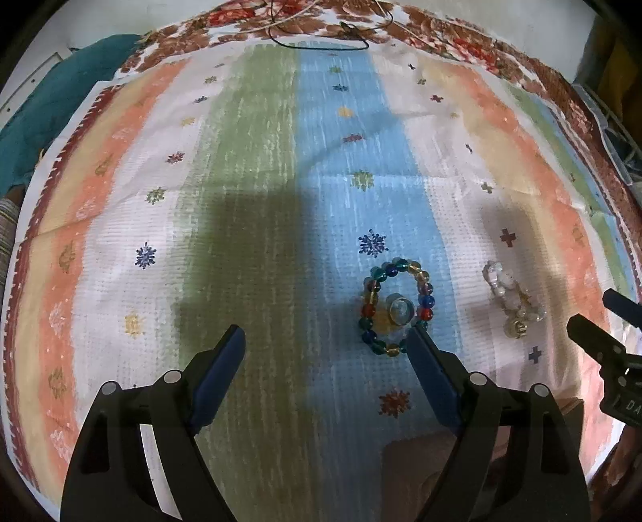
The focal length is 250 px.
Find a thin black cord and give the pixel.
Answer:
[321,49]

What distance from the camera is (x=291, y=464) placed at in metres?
0.119

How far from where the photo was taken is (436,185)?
0.682 feet

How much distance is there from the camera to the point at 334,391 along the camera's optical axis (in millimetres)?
143

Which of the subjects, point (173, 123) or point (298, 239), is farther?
point (173, 123)

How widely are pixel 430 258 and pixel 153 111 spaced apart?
1.323ft

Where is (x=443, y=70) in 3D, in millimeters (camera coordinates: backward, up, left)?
(-334, 387, -235)

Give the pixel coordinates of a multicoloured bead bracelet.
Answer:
[395,307]

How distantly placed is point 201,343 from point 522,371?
0.257m

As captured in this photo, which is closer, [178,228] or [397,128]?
[178,228]

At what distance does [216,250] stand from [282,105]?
0.629 feet

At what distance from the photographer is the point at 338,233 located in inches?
7.31

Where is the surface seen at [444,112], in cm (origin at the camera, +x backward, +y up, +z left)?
(-25.7, 20.5, -16.0)

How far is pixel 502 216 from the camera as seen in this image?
0.202 meters

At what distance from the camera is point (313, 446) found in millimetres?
126

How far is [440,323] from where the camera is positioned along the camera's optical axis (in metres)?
0.163

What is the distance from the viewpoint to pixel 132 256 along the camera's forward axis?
16.4cm

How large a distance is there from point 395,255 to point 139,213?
9.09 inches

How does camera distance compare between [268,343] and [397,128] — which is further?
[397,128]

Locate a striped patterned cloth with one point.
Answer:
(257, 169)
